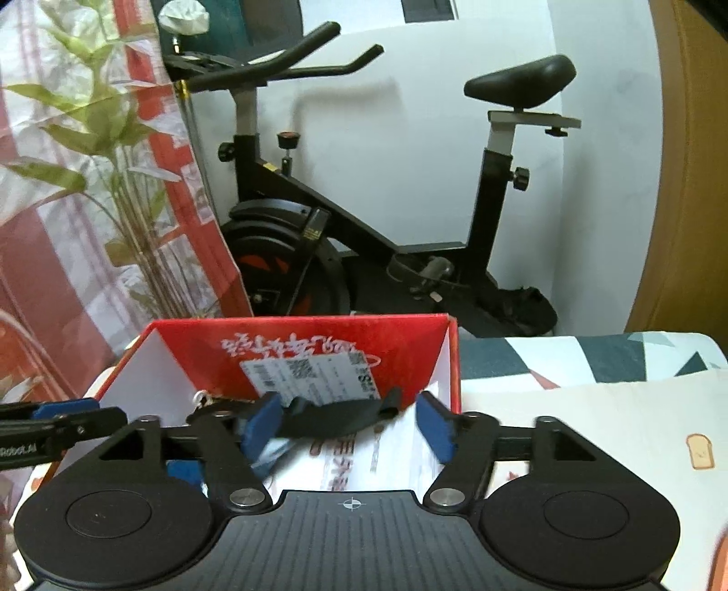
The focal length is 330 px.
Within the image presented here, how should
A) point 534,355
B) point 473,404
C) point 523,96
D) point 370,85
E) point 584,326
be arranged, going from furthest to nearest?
1. point 370,85
2. point 584,326
3. point 523,96
4. point 534,355
5. point 473,404

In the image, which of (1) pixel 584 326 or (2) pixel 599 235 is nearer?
(2) pixel 599 235

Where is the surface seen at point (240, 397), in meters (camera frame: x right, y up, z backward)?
(-0.122, -0.090, -0.365)

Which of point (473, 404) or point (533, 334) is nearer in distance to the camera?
point (473, 404)

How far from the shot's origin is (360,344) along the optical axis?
0.911ft

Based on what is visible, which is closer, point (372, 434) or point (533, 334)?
point (372, 434)

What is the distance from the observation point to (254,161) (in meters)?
0.755

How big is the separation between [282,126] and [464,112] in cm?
56.4

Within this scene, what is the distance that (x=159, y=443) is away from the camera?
0.071 metres

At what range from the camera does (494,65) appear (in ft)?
2.214

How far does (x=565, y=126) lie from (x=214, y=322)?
0.732m

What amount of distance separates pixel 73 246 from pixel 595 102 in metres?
1.057

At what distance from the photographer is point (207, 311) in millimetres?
751

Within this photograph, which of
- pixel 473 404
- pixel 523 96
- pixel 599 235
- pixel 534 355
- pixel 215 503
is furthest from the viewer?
pixel 599 235

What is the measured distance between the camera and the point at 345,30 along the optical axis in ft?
2.556

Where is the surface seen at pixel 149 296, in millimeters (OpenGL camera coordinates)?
(-397, 42, -598)

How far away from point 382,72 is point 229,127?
0.521m

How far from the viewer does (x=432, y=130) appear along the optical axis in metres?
0.850

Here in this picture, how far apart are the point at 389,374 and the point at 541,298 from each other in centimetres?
95.8

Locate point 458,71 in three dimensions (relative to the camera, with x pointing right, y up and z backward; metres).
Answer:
(0.304, 0.679, -0.718)

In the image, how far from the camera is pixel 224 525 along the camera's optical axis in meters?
0.049

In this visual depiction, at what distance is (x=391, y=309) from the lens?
3.126 feet

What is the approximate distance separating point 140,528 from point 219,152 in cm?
88.7
